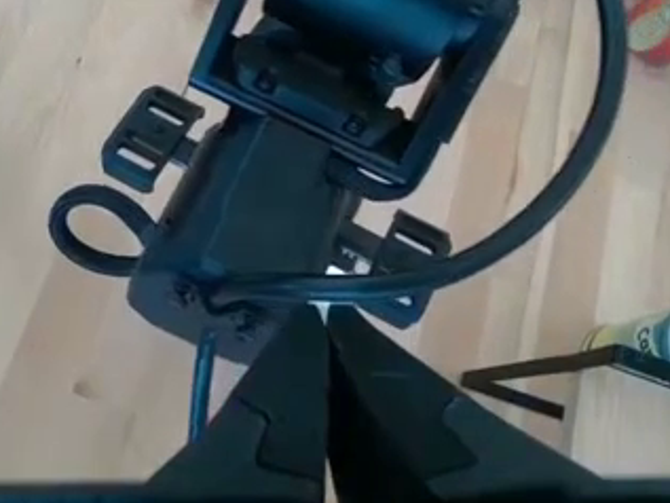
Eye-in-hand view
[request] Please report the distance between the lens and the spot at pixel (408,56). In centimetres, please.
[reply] 20.3 cm
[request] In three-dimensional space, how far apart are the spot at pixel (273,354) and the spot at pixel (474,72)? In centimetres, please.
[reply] 14.8 cm
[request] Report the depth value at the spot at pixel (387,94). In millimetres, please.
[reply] 222 mm
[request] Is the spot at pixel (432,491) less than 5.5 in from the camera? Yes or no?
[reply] yes
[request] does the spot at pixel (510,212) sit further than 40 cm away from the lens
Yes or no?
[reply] yes
